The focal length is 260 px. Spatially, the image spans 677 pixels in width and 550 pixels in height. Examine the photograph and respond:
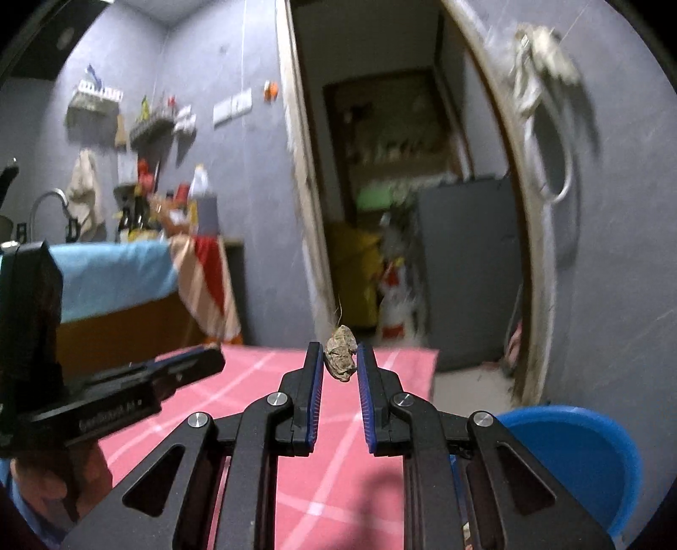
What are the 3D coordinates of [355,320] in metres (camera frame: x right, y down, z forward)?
(0.129, 0.256, 1.745)

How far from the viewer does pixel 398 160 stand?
1.802 m

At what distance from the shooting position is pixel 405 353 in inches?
13.65

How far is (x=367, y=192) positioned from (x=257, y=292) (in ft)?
4.190

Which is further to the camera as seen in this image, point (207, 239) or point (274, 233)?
point (274, 233)

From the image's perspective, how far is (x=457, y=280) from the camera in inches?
39.52

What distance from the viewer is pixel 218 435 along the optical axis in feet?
0.203

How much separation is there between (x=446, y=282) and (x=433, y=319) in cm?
16.7

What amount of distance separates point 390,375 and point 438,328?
1.061m

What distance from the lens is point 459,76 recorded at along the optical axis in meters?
1.129

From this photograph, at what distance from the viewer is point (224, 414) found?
259 mm

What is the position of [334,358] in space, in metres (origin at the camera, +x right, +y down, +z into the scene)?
(-0.001, 0.036, 0.119)

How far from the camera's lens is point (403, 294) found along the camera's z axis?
1.606 meters

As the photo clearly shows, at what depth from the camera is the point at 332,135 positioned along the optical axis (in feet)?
5.987

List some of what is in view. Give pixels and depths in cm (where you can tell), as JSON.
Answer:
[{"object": "crumpled brown scrap", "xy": [341, 353], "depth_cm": 12.1}, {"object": "blue bin", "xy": [593, 457]}]

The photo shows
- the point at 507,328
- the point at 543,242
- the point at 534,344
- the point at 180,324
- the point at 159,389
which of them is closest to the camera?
the point at 159,389

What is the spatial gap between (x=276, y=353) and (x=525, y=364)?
2.718 ft

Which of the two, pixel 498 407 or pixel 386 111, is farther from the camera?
pixel 386 111
